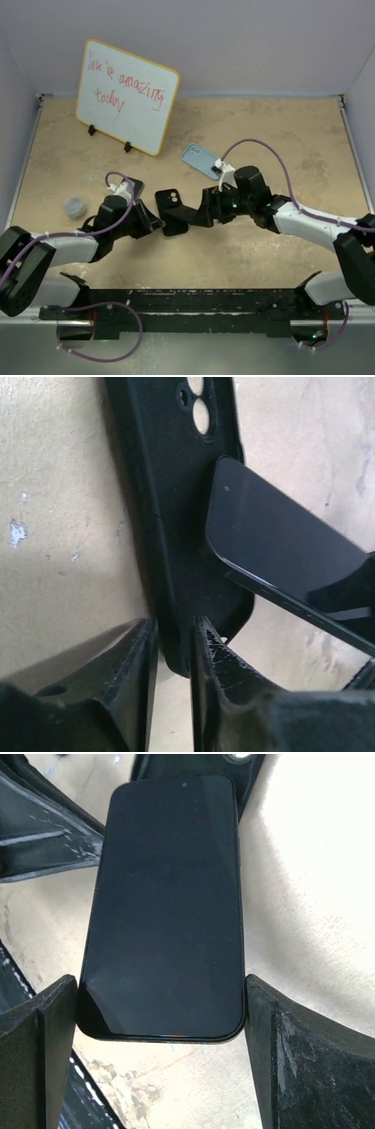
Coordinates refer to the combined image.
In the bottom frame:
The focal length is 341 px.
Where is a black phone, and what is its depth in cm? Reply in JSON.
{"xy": [166, 901], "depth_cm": 15.4}
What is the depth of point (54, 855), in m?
0.21
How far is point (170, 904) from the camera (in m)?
0.15
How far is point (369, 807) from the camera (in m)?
0.16
